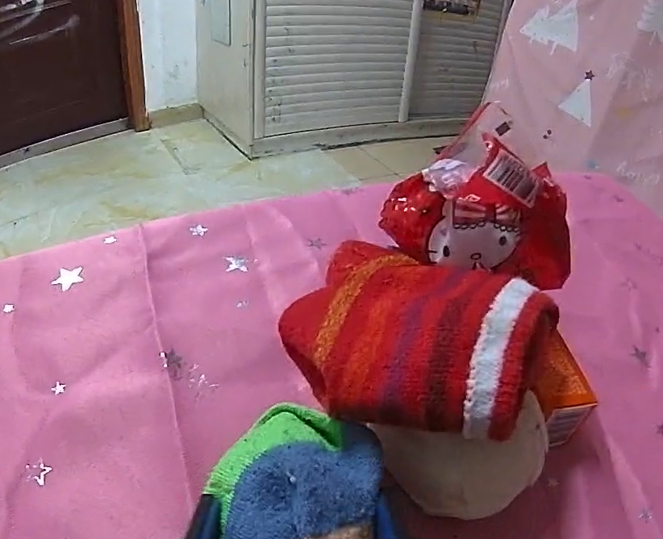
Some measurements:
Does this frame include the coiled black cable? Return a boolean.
False
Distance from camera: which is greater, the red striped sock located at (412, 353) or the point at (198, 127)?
Farther: the point at (198, 127)
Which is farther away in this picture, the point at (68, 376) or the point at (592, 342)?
The point at (592, 342), I'd say.
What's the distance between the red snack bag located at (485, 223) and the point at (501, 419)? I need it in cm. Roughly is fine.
approx 8 cm
